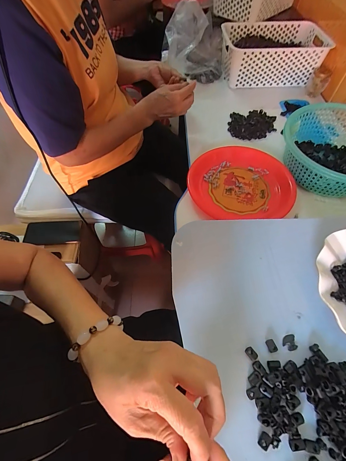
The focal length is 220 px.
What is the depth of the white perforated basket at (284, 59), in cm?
71.4
